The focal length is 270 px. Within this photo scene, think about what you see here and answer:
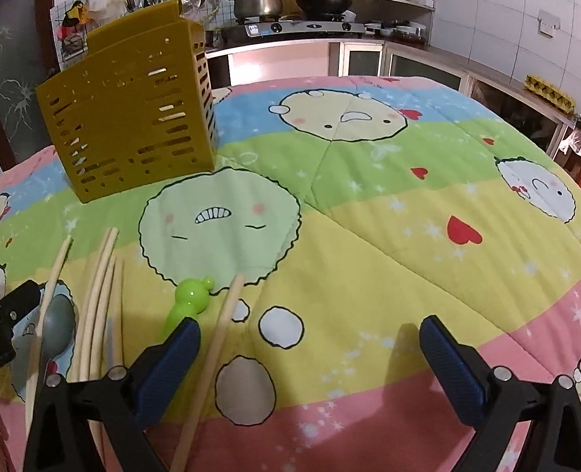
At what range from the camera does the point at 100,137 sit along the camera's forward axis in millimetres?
169

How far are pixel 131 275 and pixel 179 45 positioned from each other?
0.520 feet

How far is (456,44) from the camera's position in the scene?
1.16 meters

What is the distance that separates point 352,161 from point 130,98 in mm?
185

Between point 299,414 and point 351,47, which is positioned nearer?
point 299,414

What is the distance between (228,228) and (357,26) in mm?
1511

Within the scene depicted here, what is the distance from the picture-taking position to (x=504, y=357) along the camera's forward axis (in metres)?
0.09

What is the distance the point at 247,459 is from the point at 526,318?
164 mm

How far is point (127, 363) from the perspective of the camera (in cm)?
10.8

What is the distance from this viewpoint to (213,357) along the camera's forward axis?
111mm

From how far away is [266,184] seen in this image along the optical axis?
0.19 meters

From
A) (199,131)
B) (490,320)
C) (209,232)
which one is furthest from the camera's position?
(199,131)

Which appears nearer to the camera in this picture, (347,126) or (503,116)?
(347,126)

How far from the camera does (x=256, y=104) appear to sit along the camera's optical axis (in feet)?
0.97

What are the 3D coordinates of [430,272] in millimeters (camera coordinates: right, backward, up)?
(78, -132, -20)

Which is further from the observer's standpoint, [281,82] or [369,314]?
[281,82]

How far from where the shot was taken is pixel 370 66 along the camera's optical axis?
4.023 ft

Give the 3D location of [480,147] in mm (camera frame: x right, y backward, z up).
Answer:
(197, -214, 95)

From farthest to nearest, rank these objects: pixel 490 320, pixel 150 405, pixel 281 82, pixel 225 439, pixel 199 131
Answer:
pixel 281 82 → pixel 199 131 → pixel 490 320 → pixel 225 439 → pixel 150 405

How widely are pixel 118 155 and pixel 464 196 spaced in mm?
281

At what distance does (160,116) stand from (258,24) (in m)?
1.09

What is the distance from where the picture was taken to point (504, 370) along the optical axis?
0.183 feet

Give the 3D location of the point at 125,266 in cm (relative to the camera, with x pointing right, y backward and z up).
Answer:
(-10.7, -14.8, -1.9)
